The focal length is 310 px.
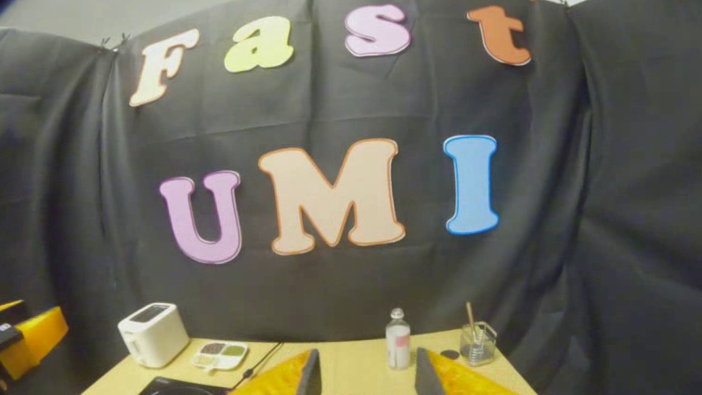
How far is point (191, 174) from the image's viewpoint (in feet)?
2.615

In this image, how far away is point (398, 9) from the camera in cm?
77.0

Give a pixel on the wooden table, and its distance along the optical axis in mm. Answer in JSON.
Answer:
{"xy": [363, 372], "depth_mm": 645}

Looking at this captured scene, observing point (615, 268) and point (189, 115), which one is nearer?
point (615, 268)

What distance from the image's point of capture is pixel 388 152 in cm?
78.4

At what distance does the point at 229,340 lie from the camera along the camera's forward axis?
2.673 feet

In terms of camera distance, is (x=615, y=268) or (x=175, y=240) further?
(x=175, y=240)

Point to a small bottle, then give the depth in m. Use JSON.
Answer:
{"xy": [399, 338], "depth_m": 0.634}

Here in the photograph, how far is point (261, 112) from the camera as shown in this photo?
0.791 m

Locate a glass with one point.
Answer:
(476, 341)

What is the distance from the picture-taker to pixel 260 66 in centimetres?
79.5

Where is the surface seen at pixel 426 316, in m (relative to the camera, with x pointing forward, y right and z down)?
(0.807, 0.227, 0.402)

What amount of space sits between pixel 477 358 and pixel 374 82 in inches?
34.63

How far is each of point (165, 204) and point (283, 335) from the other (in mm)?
594

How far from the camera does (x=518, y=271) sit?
2.595 ft

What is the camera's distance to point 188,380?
573 millimetres

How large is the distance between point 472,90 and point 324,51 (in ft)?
1.466

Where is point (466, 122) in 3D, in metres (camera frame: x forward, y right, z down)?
(0.776, 0.322, -0.248)

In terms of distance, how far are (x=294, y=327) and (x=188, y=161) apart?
2.152 feet
